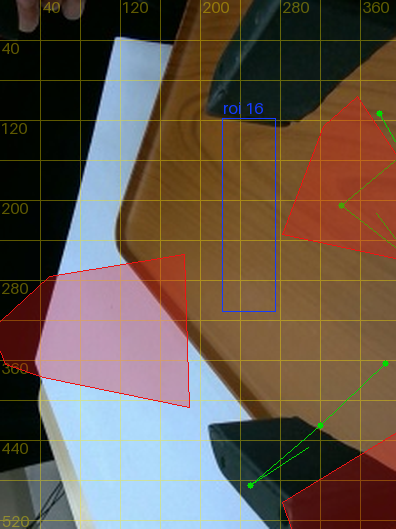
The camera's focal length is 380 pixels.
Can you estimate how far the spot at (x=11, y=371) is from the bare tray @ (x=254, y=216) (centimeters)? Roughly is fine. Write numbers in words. eighty-nine centimetres
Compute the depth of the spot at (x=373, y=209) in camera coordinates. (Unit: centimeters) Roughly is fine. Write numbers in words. twenty-two centimetres
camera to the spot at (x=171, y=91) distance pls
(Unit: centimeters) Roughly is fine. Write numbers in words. thirty-nine centimetres
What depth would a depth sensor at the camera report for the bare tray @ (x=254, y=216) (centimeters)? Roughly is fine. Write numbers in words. twenty-nine centimetres
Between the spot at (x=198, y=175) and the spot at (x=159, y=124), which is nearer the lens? the spot at (x=198, y=175)
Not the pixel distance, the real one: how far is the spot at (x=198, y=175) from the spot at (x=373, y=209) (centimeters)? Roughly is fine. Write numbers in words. seventeen centimetres
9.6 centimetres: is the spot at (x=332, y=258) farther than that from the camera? yes
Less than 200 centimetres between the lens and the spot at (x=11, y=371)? yes
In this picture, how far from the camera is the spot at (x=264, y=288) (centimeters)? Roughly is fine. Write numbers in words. twenty-seven centimetres
